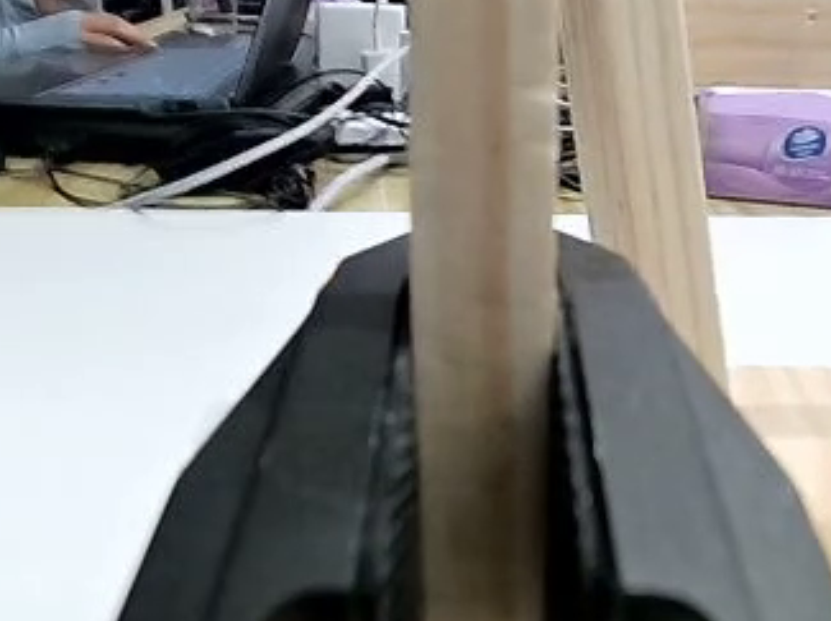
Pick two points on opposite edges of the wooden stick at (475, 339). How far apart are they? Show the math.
Physical size ≈ 1.2 cm
Opposite edges: (412, 340), (553, 339)
Size in the image = sqrt((553 - 412)^2 + (340 - 339)^2) = 141 px
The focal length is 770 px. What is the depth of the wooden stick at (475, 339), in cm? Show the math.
Depth = focal length * physical size / size in the image = 770 * 1.2 / 141 = 6.6 cm
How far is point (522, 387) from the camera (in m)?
0.067
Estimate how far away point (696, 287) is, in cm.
15.7
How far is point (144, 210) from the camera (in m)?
0.371
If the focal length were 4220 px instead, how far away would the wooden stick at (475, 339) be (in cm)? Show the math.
Depth = focal length * physical size / size in the image = 4220 * 1.2 / 141 = 35.9 cm
